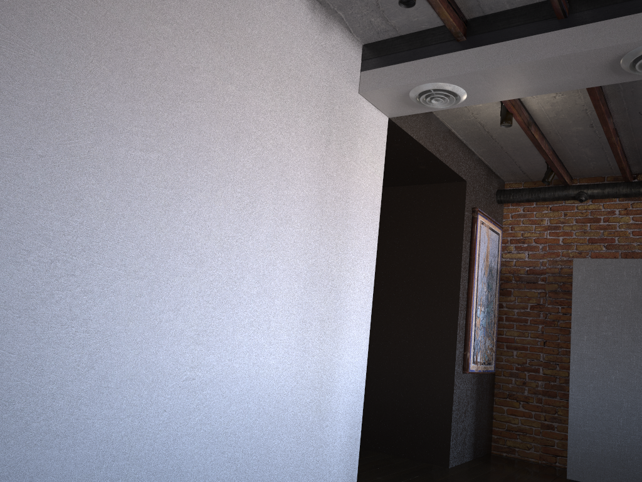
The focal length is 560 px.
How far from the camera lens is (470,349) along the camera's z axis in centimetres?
480

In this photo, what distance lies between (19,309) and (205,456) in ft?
3.37

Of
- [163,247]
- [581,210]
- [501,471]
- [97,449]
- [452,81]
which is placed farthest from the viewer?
[581,210]

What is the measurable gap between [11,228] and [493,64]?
93.6 inches

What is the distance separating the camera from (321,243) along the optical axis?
9.92ft

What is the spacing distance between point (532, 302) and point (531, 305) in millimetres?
33

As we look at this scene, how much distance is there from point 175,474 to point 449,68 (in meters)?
2.42

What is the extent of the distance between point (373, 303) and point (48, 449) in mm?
3692

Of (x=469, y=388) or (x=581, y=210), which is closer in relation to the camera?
(x=469, y=388)

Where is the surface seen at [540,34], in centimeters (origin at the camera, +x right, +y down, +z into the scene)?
(110, -105, 279)

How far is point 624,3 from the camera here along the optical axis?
8.49 ft

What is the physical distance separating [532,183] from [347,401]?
3.53 m

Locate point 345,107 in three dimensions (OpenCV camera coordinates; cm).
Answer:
(14, -80, 324)

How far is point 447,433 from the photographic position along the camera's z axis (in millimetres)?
4574

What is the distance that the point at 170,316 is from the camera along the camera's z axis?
2.17 m

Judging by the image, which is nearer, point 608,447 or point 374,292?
point 608,447

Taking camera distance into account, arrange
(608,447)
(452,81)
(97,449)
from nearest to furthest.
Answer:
(97,449) → (452,81) → (608,447)

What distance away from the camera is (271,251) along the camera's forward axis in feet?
8.77

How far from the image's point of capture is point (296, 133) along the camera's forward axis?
285cm

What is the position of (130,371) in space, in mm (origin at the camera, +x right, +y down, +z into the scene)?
(-691, 460, 2012)

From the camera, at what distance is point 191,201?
2.26m

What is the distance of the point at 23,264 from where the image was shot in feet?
5.57

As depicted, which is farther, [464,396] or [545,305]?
[545,305]
